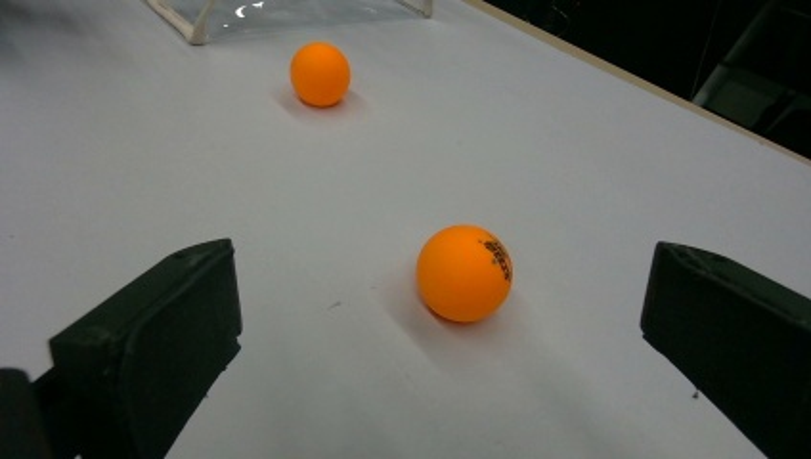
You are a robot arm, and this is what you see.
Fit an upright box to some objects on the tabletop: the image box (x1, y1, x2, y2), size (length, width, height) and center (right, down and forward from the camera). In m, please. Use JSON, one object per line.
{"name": "orange ping pong ball", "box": [417, 226, 513, 323], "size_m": [0.035, 0.028, 0.039], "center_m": [0.021, 0.023, 0.170]}

